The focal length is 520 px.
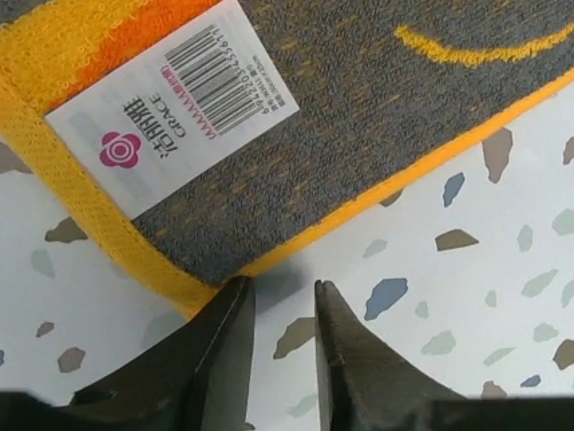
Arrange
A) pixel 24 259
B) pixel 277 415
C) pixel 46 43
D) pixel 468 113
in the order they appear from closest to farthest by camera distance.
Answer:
pixel 46 43 < pixel 24 259 < pixel 468 113 < pixel 277 415

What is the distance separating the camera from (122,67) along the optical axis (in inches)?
4.50

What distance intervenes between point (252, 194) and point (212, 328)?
0.044m

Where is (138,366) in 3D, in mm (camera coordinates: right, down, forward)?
(-24, 25, 87)

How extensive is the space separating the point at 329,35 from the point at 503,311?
13.3cm

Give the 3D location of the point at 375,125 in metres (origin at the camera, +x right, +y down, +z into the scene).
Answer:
(0.024, -0.025, 0.140)

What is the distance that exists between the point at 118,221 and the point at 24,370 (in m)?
0.049

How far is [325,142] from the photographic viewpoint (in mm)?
138

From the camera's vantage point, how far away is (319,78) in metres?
0.130

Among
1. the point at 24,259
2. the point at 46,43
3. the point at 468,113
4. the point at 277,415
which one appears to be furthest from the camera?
the point at 277,415

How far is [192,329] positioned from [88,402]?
0.036m

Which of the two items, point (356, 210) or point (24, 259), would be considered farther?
point (356, 210)

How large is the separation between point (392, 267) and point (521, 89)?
2.66 inches

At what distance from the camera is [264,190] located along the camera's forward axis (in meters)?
0.139

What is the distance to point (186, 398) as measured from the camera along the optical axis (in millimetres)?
75

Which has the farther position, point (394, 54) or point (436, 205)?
point (436, 205)

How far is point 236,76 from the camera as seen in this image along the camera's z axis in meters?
0.124

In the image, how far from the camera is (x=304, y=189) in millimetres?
142

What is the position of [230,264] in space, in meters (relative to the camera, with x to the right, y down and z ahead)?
(-0.015, 0.013, 0.145)

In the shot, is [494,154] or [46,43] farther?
[494,154]

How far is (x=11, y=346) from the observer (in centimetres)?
13.6

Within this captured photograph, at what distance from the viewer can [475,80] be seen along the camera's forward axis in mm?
144
